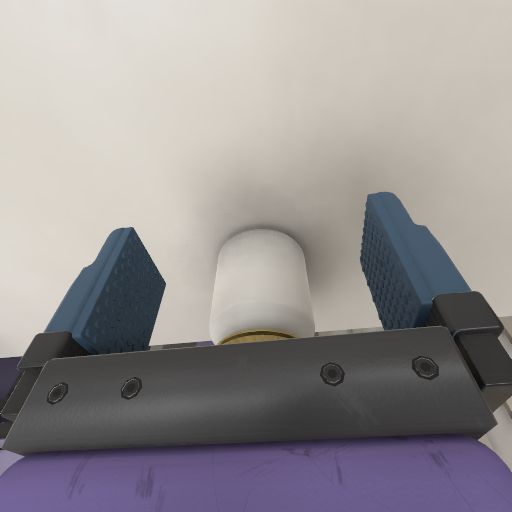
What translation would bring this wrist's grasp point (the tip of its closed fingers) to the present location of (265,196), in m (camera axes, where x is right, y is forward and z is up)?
(0.008, 0.071, 0.036)

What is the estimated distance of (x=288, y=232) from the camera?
22.4cm

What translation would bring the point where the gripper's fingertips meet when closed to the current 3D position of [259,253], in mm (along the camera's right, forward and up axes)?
(4, 67, -3)

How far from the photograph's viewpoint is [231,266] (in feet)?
0.65

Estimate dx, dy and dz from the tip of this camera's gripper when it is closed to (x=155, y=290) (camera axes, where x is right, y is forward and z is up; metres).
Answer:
(-0.045, 0.004, -0.021)

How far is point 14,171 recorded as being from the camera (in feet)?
0.62

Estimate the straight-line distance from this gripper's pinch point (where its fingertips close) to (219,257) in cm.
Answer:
9.9

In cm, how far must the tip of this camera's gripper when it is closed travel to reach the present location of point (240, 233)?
9.0

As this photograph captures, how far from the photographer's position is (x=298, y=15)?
0.13 metres

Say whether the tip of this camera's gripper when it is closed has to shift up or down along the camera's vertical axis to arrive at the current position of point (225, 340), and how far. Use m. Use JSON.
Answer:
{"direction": "down", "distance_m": 0.053}

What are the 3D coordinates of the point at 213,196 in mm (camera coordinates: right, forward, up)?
(-29, 202, 41)

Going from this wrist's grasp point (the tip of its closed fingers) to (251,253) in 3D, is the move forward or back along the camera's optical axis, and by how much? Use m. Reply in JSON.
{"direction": "forward", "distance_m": 0.068}

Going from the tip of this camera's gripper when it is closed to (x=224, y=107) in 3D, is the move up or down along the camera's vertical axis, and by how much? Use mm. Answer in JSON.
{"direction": "up", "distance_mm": 77}

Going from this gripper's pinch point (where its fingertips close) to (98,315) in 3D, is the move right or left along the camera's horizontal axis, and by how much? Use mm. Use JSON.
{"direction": "left", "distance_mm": 50}

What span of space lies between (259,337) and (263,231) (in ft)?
0.27

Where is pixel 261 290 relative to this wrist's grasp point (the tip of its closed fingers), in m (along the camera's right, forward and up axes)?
(0.005, 0.045, -0.026)

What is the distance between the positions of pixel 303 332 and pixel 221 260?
0.08 m

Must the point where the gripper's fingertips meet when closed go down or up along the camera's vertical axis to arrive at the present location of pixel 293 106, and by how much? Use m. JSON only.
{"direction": "up", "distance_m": 0.077}

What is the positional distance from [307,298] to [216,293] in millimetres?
60

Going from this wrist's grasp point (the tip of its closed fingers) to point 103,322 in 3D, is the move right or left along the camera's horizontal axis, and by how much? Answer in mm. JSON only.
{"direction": "left", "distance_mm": 49}
